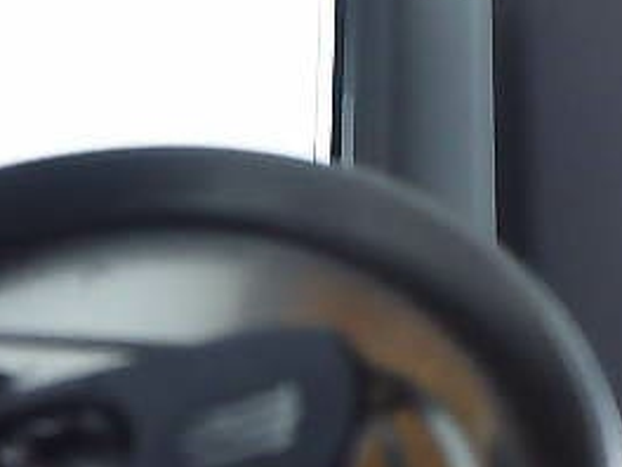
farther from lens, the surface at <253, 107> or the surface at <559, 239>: the surface at <559, 239>
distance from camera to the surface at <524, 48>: 0.585 meters
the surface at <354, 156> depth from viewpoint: 0.518 meters
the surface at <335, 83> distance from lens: 0.503 meters
